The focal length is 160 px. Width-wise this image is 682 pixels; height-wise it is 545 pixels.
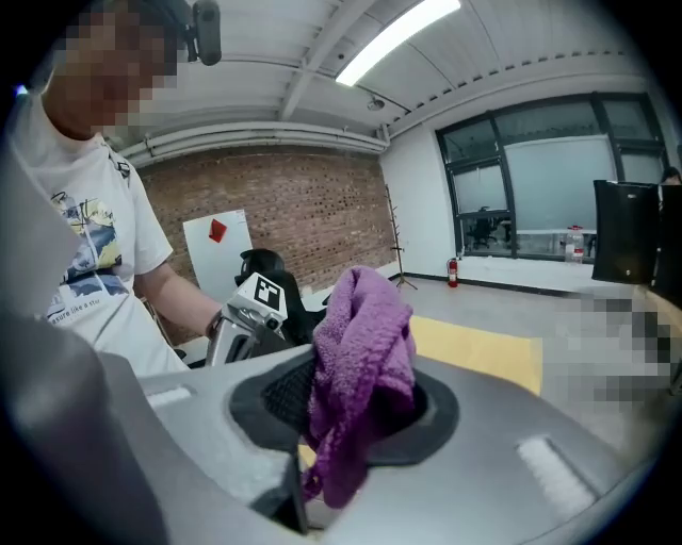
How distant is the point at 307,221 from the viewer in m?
2.040

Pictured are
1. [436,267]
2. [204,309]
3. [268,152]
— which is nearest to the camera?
[204,309]

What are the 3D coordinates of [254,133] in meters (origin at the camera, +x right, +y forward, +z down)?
(-1.014, 1.312, -1.491)

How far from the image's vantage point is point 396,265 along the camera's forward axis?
307.4 centimetres

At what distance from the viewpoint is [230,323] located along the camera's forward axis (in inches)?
7.03

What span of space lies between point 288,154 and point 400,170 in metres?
1.799

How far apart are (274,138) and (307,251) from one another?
147.8cm

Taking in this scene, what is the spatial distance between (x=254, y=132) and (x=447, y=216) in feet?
8.907

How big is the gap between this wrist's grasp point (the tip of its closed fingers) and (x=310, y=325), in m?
0.914

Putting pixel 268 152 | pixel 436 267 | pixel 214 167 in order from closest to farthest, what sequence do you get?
pixel 214 167, pixel 268 152, pixel 436 267

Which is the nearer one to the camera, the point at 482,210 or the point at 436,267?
the point at 482,210

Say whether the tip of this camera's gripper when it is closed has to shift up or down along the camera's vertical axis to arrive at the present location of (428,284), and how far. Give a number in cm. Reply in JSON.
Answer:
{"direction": "down", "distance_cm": 18.5}

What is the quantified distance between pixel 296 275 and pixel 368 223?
142.5 centimetres

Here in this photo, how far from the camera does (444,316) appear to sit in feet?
5.323

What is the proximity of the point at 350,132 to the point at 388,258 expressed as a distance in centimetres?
212.9

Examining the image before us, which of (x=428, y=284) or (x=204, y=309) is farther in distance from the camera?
(x=428, y=284)

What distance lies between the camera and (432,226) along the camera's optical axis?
2.346 meters

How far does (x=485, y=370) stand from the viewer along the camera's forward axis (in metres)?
0.297

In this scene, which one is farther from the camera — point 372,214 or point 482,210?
point 372,214

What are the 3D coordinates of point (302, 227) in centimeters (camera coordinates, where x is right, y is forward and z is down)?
(-57.9, 200.7, -55.2)

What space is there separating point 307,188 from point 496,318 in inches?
105.91

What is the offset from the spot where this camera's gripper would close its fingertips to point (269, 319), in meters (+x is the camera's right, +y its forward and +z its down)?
(-0.108, 0.113, 0.020)

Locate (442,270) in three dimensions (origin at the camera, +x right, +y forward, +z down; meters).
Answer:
(1.547, 2.411, 0.014)

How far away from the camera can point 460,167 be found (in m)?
1.875

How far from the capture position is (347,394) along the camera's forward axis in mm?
64

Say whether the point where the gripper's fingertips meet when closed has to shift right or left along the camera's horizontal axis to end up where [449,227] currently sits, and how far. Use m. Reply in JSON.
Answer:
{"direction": "right", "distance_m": 1.524}

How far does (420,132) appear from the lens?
193.0 centimetres
